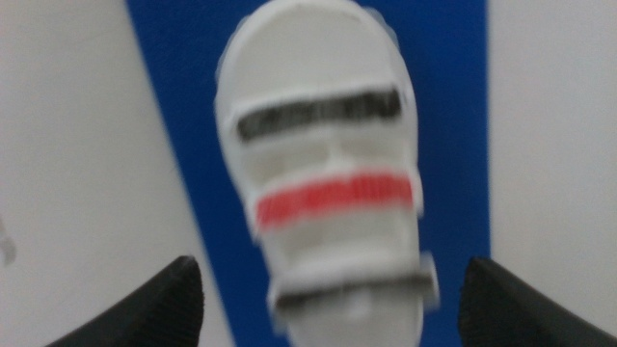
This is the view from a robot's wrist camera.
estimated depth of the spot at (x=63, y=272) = 6.0 inches
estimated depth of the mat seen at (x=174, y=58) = 5.3 inches
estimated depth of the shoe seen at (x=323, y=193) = 4.5 inches
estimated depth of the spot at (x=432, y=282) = 5.8 inches
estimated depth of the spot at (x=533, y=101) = 5.8 inches
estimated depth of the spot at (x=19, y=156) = 5.5 inches
